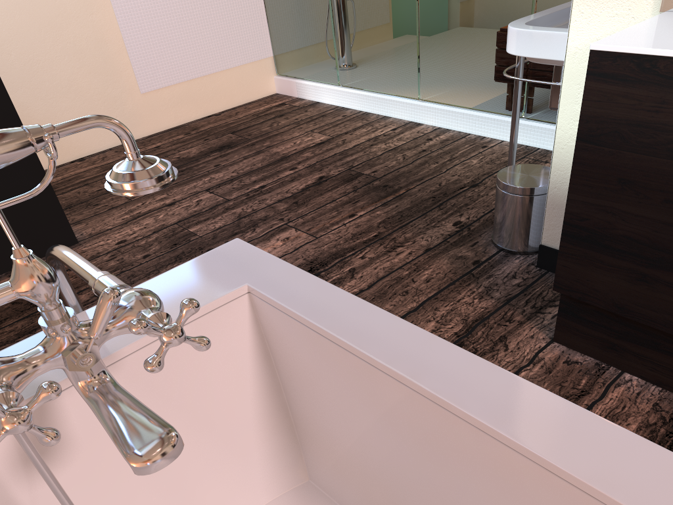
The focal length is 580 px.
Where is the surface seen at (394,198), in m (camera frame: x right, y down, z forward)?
(0.26, -0.36, 2.67)

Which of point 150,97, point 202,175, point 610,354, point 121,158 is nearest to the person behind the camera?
point 610,354

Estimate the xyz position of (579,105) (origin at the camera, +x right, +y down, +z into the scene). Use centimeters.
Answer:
(70, -49, 169)

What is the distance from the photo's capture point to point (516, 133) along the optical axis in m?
2.21

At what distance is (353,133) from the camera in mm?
3474

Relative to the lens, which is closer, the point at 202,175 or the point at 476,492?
the point at 476,492

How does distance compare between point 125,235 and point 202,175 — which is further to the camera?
point 202,175

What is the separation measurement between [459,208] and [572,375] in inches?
42.3

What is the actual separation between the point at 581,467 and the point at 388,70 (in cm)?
327

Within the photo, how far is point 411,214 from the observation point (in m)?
2.52

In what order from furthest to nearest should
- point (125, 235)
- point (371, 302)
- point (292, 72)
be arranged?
point (292, 72) > point (125, 235) > point (371, 302)

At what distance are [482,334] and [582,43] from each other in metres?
0.87

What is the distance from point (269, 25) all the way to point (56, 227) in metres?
2.37

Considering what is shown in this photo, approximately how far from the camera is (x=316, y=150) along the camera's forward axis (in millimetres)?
3281

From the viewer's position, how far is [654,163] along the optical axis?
1.24 metres

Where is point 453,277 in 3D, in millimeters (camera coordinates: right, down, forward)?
(419, 5, 2081)

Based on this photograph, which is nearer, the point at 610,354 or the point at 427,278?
the point at 610,354

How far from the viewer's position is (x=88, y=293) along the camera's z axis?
223 cm

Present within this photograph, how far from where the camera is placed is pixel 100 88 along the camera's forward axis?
3495mm

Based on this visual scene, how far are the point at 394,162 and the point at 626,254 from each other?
1765 mm

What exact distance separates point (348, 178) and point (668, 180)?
71.6 inches

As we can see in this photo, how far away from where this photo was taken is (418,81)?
3411 mm

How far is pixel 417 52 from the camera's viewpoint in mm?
3316
